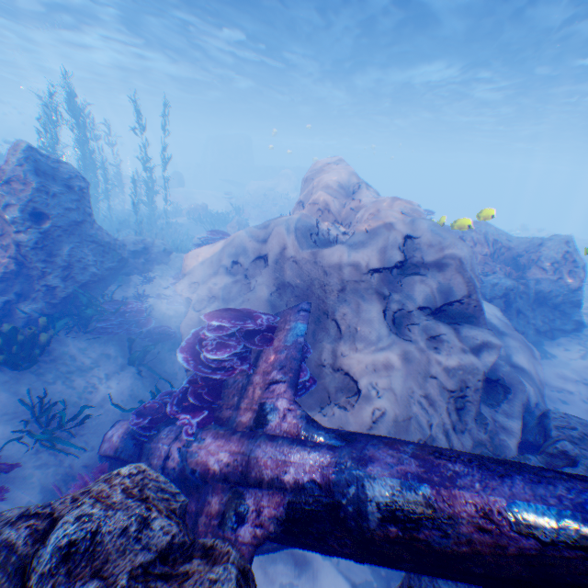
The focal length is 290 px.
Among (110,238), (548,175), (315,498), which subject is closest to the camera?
(315,498)

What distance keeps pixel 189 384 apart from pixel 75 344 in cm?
477

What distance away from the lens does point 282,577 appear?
423 cm

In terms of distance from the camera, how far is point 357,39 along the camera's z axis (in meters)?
17.3

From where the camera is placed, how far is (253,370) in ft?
15.0

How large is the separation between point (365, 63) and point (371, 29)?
481 centimetres

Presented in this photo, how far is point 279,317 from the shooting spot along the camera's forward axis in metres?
5.24

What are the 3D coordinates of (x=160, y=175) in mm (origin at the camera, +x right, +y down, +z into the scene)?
(-23942, -21309, 52656)

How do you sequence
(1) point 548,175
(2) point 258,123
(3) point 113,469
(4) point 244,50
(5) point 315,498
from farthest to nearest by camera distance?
1. (1) point 548,175
2. (2) point 258,123
3. (4) point 244,50
4. (3) point 113,469
5. (5) point 315,498

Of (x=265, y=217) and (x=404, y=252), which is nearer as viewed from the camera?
(x=404, y=252)

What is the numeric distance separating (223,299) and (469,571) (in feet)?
20.7

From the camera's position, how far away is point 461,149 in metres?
51.8

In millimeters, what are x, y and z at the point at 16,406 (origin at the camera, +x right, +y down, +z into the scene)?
(-5292, 2143, 5598)

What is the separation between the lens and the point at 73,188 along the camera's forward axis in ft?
26.0

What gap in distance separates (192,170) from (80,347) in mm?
50182

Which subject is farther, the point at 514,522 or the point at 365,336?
the point at 365,336

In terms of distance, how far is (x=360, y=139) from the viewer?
52.1 m

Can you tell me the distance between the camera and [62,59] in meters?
26.2

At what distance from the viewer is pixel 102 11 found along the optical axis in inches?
677

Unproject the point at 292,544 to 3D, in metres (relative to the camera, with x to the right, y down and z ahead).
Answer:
(-0.01, 2.64, 3.10)

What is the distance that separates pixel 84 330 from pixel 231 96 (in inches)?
1334

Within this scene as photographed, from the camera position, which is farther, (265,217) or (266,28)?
(265,217)

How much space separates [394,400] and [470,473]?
2366 millimetres
